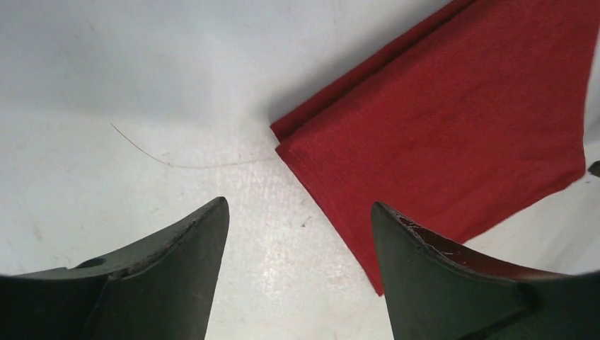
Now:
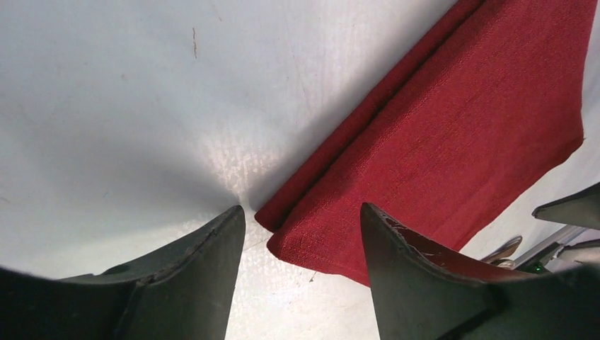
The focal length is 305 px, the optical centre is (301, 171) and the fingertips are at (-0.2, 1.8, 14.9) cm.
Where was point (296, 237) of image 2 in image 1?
[301, 148]
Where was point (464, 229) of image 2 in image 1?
[458, 229]
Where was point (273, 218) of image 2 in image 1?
[285, 128]
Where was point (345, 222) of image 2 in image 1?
[346, 162]
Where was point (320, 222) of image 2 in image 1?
[324, 146]
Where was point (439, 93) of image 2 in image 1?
[445, 62]
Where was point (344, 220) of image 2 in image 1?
[345, 159]
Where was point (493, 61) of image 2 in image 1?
[500, 54]
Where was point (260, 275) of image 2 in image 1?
[259, 196]
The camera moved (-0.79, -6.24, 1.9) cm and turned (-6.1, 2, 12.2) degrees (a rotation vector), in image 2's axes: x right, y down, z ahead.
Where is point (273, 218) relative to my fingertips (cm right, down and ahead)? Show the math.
Match in image 1: (285, 128)
Lens distortion: small
With the camera's turn undone = (285, 128) rotated by (6.1, -2, -12.2) degrees = (261, 100)
Disparity in y = 100 - 218 = -118 px
Pixels from centre = 100 - 171 = -71 px
Depth = (focal length * move down - pixels from centre * move ahead) / disparity = (305 * (-6.24) - (-71) * 1.9) / (-118) = (-1903.2 - (-134.9)) / (-118) = -1768.3 / (-118) = 15.0 cm
Right of the camera = (x - centre x) * depth / focal length = (273 - 301) * 15.0 / 305 = -1.4 cm
Down from the camera = (y - centre y) * depth / focal length = (218 - 171) * 15.0 / 305 = 2.3 cm
From the fingertips = (right, down, depth) - fingertips = (-1.4, 2.3, 15.0) - (-0.2, 1.8, 14.9) = (-1.2, 0.5, 0.1) cm
Between the fingers? yes
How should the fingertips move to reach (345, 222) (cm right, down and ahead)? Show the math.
Match in image 1: (346, 162)
Lens distortion: small
With the camera's turn undone = (346, 162) rotated by (6.1, -2, -12.2) degrees = (329, 121)
Disparity in y = 121 - 222 = -101 px
Pixels from centre = 121 - 171 = -50 px
Depth = (focal length * move down - pixels from centre * move ahead) / disparity = (305 * (-6.24) - (-50) * 1.9) / (-101) = (-1903.2 - (-95)) / (-101) = -1808.2 / (-101) = 17.9 cm
Right of the camera = (x - centre x) * depth / focal length = (345 - 301) * 17.9 / 305 = 2.6 cm
Down from the camera = (y - centre y) * depth / focal length = (222 - 171) * 17.9 / 305 = 3.0 cm
From the fingertips = (right, down, depth) - fingertips = (2.6, 3.0, 17.9) - (-0.2, 1.8, 14.9) = (2.8, 1.2, 3.0) cm
Between the fingers? no
